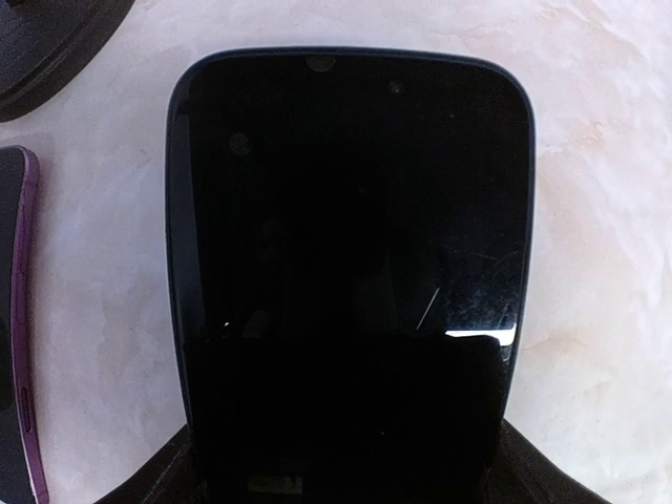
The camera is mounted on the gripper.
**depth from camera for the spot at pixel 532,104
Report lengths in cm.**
About 10.8 cm.

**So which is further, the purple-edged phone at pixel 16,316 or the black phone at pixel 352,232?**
The purple-edged phone is deeper.

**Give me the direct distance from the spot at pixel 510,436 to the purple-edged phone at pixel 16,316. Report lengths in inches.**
roughly 6.1 in

